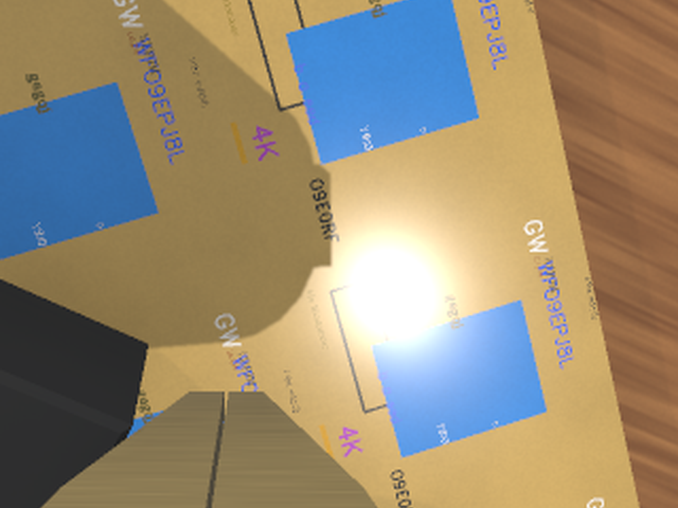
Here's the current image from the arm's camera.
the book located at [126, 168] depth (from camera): 13.5 cm
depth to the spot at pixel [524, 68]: 14.5 cm
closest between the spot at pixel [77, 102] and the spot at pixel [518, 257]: The spot at pixel [77, 102]
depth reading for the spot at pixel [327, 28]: 13.5 cm
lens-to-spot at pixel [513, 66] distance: 14.4 cm
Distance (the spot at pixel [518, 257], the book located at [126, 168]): 8.4 cm
